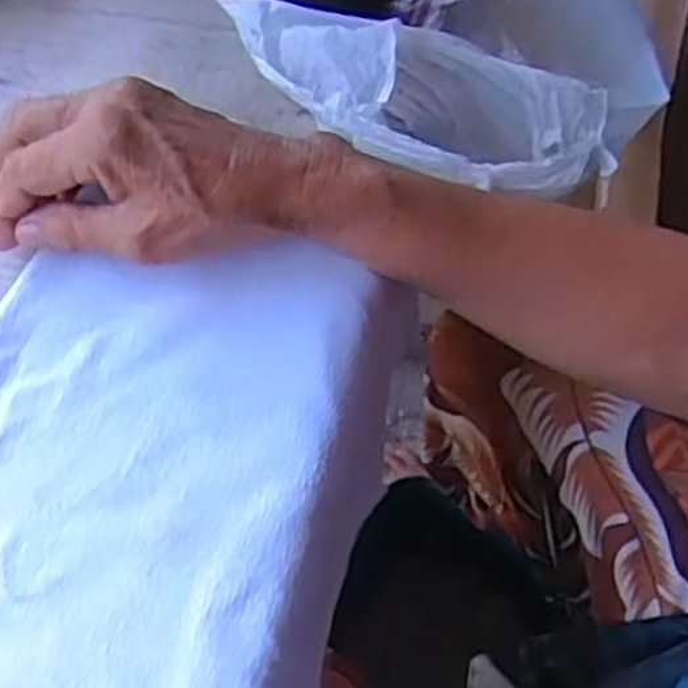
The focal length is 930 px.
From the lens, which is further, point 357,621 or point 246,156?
point 357,621

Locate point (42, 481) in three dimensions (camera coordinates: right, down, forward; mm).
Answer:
(-110, 49, 343)

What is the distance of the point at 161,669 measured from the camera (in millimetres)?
314

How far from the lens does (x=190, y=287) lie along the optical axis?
379 mm

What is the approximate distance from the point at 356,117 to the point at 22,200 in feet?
0.477

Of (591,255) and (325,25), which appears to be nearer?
(591,255)

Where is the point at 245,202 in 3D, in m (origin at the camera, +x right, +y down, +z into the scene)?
(-0.037, -0.054, 0.345)

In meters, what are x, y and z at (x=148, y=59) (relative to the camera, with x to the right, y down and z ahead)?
(-0.098, -0.142, 0.452)

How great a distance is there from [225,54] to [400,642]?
21.94 inches

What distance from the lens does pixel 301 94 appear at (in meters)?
0.421

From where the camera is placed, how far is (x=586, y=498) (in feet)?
1.607

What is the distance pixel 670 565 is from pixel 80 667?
0.297m

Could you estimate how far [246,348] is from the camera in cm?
36.7

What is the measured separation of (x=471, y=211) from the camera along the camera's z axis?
0.373 meters

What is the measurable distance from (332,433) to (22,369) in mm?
124

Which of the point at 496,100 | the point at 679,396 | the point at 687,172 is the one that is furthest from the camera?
the point at 687,172

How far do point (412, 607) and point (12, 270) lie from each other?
530mm

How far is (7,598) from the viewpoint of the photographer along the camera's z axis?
32.4 cm

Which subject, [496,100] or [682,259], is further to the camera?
[496,100]

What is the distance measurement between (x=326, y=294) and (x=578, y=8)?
262 mm

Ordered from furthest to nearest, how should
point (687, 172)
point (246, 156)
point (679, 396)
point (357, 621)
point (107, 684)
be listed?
point (357, 621) > point (687, 172) > point (679, 396) > point (246, 156) > point (107, 684)

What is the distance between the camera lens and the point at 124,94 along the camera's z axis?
0.341 meters

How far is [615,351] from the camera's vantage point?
0.381 metres
